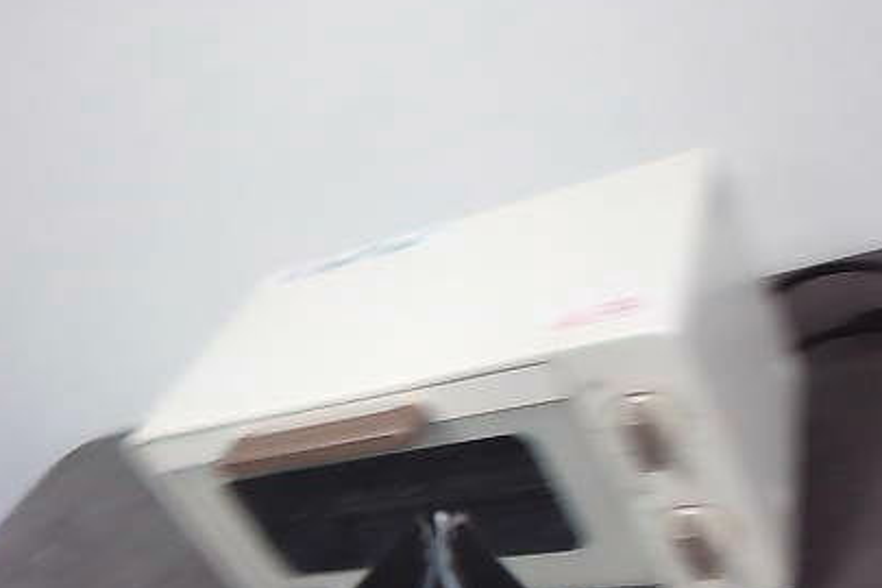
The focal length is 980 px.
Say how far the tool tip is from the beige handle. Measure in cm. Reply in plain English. I estimate 39.7 cm.
